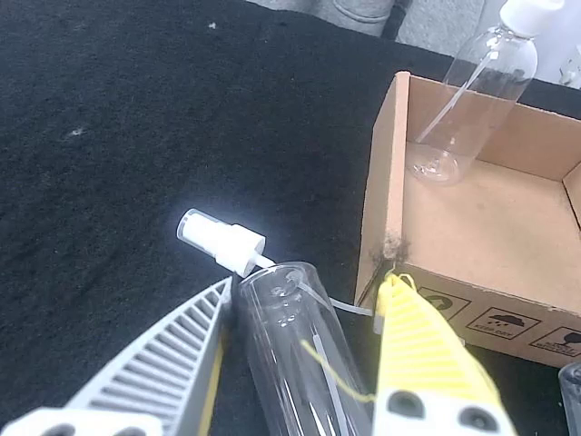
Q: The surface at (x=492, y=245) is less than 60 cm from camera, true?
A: yes
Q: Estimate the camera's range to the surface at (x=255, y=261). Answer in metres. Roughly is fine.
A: 0.21 m
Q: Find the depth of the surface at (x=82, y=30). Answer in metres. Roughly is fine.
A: 0.34 m
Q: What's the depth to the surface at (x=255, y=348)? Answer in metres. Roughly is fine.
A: 0.17 m
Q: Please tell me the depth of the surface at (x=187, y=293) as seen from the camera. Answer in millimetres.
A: 213 mm
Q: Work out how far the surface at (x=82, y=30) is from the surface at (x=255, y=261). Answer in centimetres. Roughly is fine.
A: 27 cm
